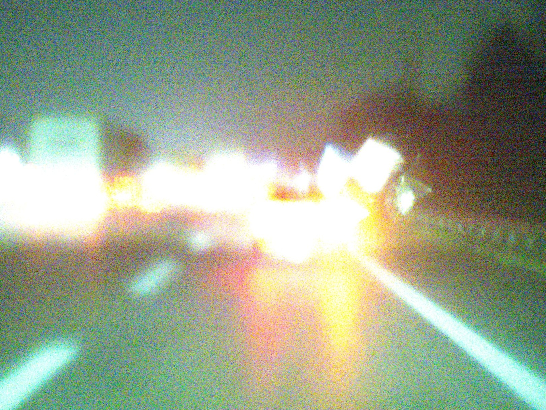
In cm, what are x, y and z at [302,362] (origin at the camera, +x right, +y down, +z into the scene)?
(25, 136, 1017)

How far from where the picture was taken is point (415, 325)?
41.3ft

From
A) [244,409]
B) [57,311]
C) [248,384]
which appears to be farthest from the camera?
[57,311]

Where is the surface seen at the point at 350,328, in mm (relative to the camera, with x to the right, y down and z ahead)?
(833, 1309, 12453)

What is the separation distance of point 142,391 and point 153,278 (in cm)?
955

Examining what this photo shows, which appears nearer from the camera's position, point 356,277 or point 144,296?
point 144,296

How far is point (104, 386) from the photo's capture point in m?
8.97

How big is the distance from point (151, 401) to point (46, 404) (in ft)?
2.39

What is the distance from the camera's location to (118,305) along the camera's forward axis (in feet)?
47.7

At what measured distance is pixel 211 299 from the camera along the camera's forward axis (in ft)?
51.8

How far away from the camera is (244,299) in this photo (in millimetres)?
15061

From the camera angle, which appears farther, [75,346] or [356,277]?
[356,277]

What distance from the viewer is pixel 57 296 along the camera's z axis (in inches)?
608

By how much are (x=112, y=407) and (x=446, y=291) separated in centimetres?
956

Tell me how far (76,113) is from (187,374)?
3404 centimetres

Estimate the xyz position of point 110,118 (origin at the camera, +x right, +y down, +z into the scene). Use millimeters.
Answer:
(-5937, -3147, 42899)

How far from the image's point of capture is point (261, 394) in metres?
8.41

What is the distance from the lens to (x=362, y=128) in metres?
66.2

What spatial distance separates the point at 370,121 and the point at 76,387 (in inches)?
2281

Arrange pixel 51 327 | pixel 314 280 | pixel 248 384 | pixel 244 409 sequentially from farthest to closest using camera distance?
1. pixel 314 280
2. pixel 51 327
3. pixel 248 384
4. pixel 244 409

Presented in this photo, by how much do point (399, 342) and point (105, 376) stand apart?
3459 millimetres

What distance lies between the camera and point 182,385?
880 centimetres

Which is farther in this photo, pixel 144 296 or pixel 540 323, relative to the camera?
pixel 144 296
